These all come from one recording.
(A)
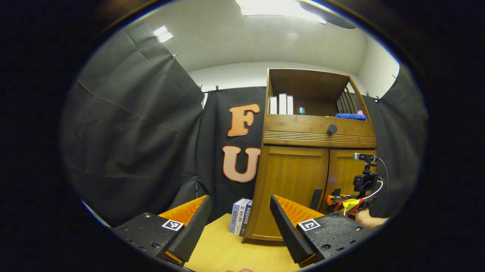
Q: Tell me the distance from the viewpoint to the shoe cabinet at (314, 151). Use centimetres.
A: 40.3 centimetres
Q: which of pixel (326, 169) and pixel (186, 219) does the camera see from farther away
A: pixel (326, 169)
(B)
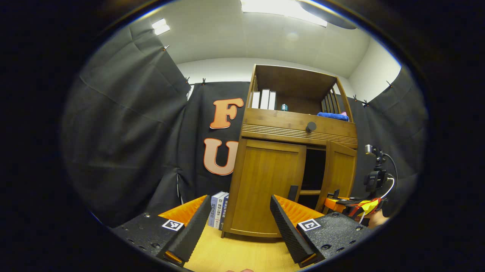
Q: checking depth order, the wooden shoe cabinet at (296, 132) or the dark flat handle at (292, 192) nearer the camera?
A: the dark flat handle
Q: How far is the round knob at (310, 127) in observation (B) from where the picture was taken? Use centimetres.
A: 41.6 centimetres
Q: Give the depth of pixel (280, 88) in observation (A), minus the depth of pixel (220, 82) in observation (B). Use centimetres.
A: -31.8 centimetres
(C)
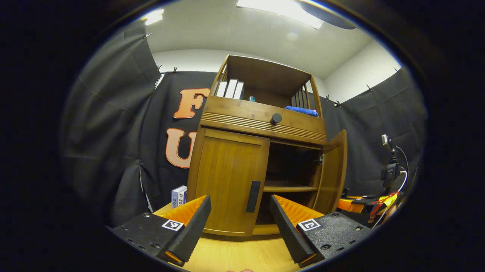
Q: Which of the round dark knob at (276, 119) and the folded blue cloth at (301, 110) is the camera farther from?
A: the folded blue cloth
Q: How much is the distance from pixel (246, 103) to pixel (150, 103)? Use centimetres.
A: 86.7 centimetres
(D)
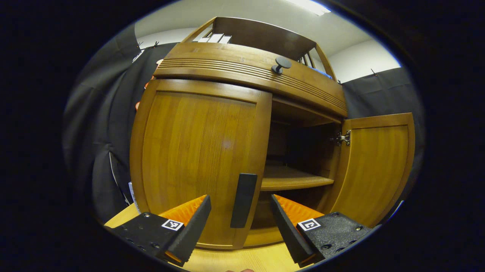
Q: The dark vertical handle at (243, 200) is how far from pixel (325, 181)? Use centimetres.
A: 26.4 centimetres
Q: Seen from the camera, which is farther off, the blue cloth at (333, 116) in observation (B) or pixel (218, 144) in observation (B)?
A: pixel (218, 144) in observation (B)
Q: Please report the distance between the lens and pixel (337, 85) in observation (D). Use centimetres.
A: 27.1 centimetres
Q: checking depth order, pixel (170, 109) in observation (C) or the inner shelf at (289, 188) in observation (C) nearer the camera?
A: the inner shelf at (289, 188) in observation (C)
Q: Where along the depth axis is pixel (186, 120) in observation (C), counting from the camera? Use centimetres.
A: 82.9 centimetres
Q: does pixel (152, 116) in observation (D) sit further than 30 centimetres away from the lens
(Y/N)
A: N
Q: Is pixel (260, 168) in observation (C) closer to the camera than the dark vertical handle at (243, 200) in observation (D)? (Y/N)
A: N
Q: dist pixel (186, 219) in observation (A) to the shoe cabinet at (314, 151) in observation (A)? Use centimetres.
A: 46.5 centimetres
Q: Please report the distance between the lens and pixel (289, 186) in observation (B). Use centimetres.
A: 41.1 centimetres
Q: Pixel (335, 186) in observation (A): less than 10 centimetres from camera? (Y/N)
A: N
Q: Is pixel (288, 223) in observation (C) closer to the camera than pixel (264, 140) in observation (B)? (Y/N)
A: Y
